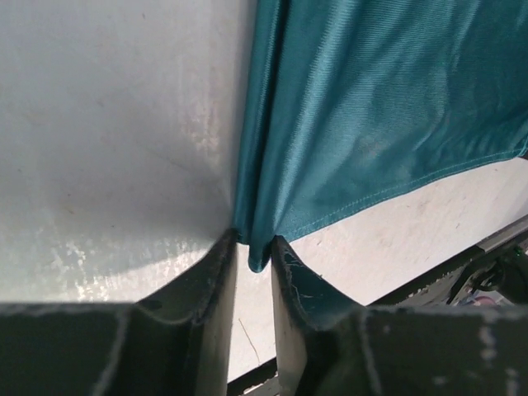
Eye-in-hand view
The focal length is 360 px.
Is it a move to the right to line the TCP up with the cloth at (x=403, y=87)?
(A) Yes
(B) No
A
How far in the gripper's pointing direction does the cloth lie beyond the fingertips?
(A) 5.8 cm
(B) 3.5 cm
A
